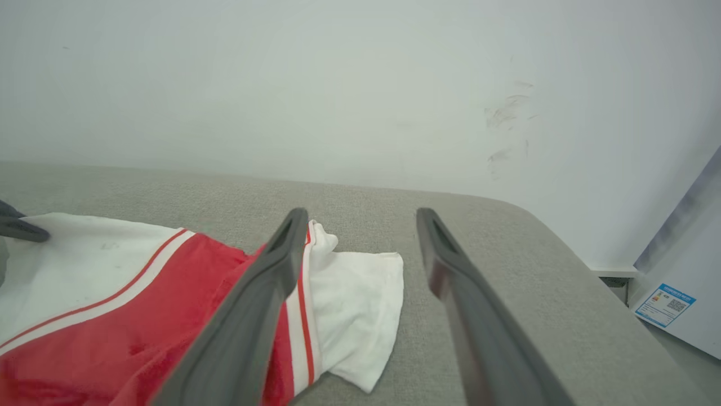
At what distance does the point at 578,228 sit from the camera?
67.5 centimetres

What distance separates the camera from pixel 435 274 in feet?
0.28

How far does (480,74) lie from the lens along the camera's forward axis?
0.50 metres

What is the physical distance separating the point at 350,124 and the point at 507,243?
35.4cm

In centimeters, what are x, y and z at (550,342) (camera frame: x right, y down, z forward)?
(16.0, 11.9, 22.3)

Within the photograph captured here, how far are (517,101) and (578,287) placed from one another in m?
0.38

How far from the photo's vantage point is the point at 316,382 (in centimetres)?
17.8

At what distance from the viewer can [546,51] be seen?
18.98 inches

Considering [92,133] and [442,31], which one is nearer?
[442,31]

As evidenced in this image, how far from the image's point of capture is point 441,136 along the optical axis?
0.56 metres

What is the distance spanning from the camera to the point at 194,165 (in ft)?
1.91

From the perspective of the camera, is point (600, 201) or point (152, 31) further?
point (600, 201)

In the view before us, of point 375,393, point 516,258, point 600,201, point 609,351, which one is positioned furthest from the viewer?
point 600,201

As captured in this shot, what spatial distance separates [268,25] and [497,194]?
22.62 inches

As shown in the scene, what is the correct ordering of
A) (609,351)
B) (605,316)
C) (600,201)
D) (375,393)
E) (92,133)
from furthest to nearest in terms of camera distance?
(600,201) > (92,133) > (605,316) > (609,351) > (375,393)

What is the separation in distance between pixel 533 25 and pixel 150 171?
679 millimetres

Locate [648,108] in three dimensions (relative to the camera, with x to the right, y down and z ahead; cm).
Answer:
(58.9, -18.5, 52.8)

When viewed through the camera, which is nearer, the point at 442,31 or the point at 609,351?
the point at 609,351

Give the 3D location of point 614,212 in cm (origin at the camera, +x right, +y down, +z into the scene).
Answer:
(62.9, 3.3, 65.4)

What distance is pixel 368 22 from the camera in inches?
18.25

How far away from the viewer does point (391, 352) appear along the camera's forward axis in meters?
0.20

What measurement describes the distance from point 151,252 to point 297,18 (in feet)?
1.40

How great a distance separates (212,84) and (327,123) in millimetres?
225
